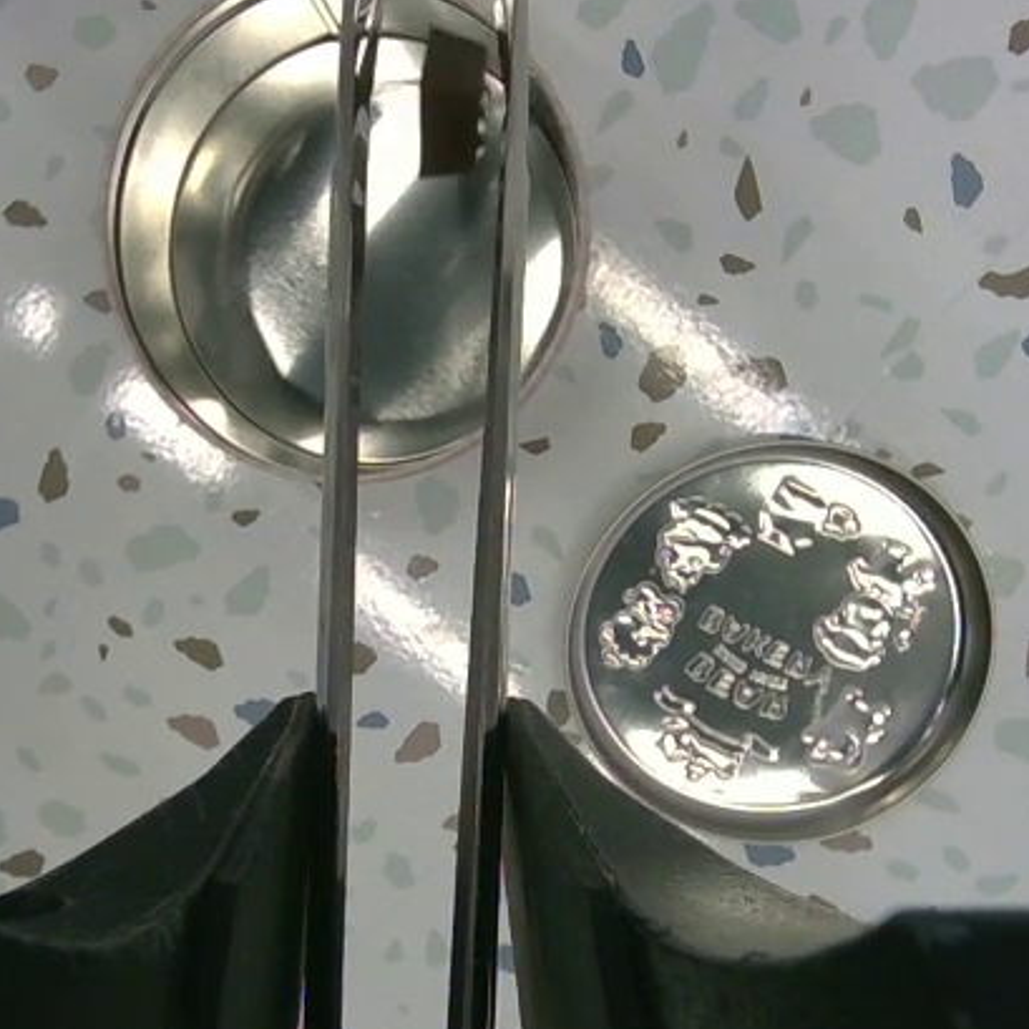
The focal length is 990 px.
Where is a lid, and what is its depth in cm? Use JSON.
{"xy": [781, 622], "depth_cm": 33.6}
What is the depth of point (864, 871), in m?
0.35
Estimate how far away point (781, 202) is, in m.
0.31
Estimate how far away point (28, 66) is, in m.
0.33
